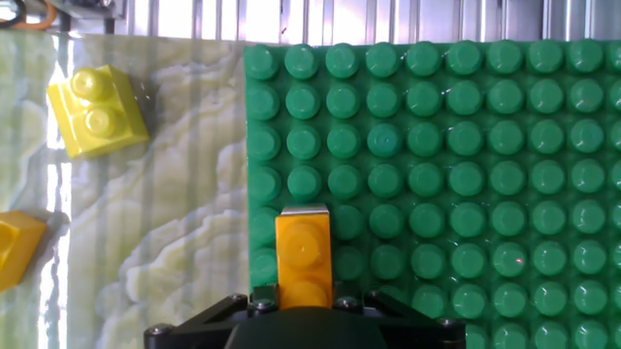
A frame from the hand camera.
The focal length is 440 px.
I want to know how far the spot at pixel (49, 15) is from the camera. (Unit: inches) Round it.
15 inches

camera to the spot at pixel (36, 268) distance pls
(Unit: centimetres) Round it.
40 centimetres

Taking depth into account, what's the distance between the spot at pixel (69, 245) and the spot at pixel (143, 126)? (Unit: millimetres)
128 millimetres

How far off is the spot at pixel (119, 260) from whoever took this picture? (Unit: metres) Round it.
0.40 metres

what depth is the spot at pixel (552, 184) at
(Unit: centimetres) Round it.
24 centimetres

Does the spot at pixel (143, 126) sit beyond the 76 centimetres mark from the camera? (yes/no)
No

